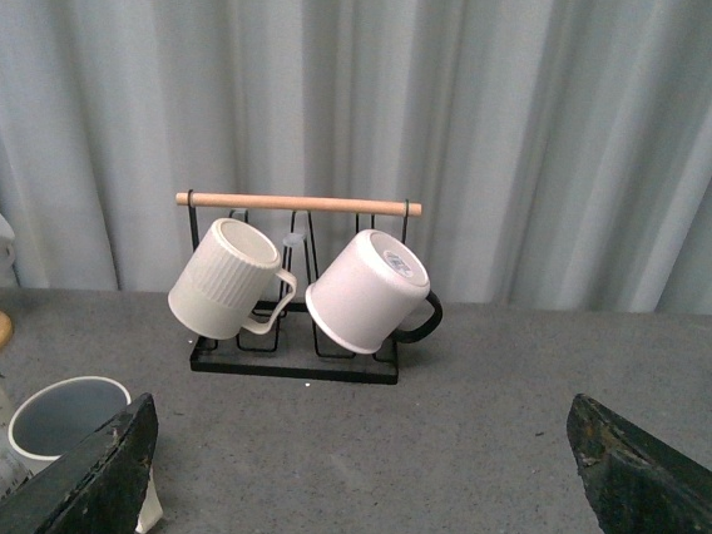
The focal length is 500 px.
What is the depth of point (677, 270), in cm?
65.9
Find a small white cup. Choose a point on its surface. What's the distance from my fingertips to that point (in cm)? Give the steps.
Where the fingertips would meet: pixel (350, 406), depth ≈ 10.0 cm
Small white cup: pixel (376, 282), depth ≈ 44.2 cm
Ahead = object depth - fingertip depth = 44.2 - 10.0 = 34.2 cm
Right of the fingertips ≈ 5.0 cm
Down from the fingertips ≈ -3.3 cm
Distance = √(ahead² + right² + down²) = √(34.2² + 5.0² + (-3.3)²) = 34.7 cm
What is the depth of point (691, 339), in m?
0.625
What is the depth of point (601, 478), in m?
0.088
